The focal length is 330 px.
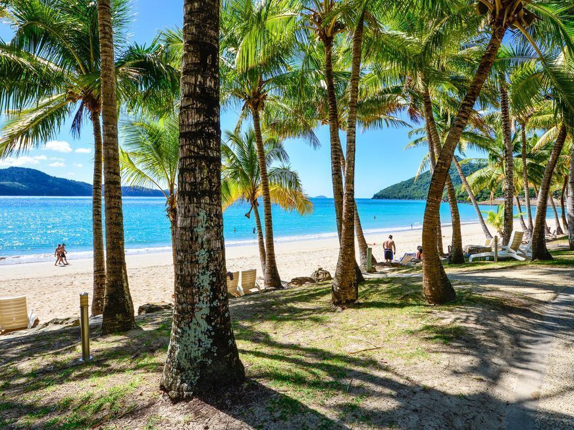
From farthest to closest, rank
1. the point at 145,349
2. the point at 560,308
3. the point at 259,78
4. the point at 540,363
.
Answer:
the point at 259,78
the point at 560,308
the point at 145,349
the point at 540,363

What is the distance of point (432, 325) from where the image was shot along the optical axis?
4.82m

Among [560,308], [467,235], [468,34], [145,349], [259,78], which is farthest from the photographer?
[467,235]

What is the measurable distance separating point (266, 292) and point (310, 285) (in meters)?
1.36

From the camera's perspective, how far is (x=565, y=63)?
25.3 ft

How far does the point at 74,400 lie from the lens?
3.28m

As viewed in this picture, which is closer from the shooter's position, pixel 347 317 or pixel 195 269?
pixel 195 269

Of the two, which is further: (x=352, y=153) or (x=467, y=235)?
(x=467, y=235)

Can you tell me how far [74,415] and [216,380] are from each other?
1.23m

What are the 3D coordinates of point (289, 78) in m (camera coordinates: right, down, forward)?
(0.11, -4.23, 10.32)

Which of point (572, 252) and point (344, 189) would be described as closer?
point (344, 189)

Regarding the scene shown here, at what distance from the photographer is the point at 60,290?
15050 millimetres

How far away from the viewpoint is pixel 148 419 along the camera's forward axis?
9.41 ft

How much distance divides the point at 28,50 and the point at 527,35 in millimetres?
9691

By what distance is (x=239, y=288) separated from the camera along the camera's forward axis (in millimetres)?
10455

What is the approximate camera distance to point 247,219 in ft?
228

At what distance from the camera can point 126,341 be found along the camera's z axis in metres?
4.91

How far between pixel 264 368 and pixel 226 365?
2.30ft

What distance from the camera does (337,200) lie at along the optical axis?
9.02m

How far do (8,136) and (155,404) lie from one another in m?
7.92

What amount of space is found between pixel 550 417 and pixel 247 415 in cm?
265

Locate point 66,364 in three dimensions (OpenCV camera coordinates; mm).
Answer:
(-2675, 1827, 4204)

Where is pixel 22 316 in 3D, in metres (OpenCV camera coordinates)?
(-6.01, 2.31, 7.90)
